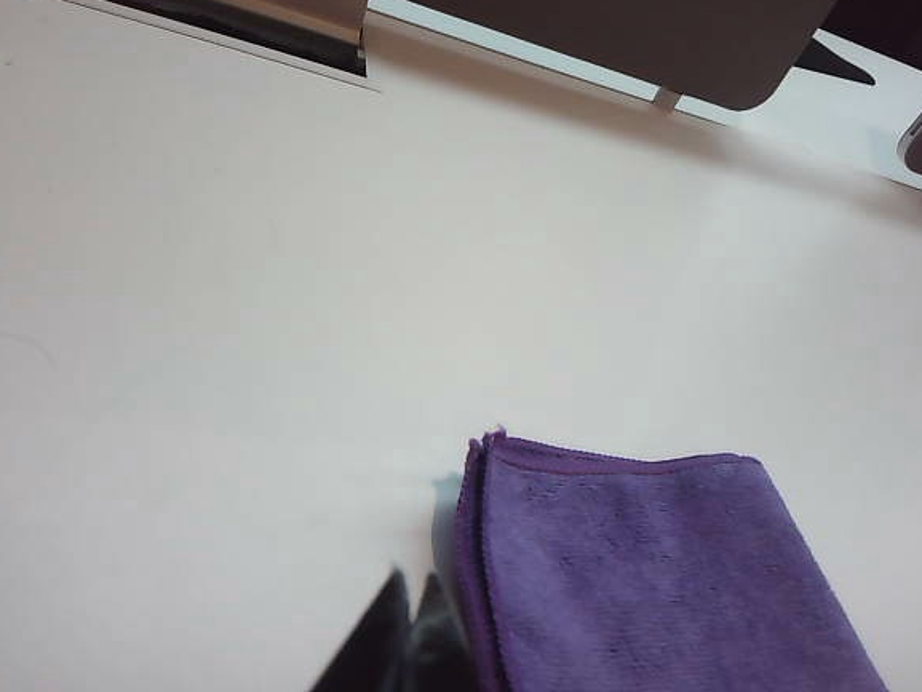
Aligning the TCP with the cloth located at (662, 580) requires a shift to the right.
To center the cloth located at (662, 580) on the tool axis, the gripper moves 8 cm right and 14 cm down.
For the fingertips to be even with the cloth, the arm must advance 13 cm.
